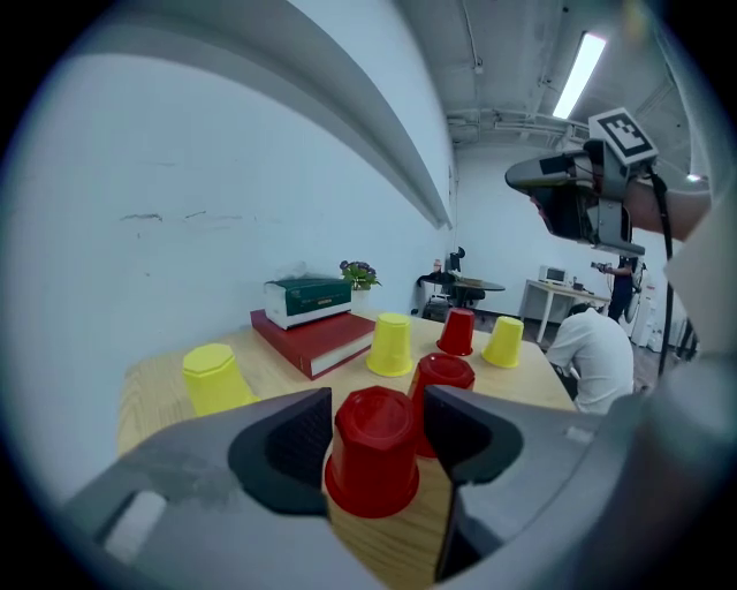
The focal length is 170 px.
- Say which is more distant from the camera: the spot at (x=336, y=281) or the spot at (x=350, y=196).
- the spot at (x=350, y=196)
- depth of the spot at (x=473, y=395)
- 7 centimeters
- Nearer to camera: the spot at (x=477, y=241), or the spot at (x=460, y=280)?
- the spot at (x=460, y=280)
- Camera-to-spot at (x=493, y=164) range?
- 217 centimeters
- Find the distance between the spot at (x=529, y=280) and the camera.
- 239 centimeters
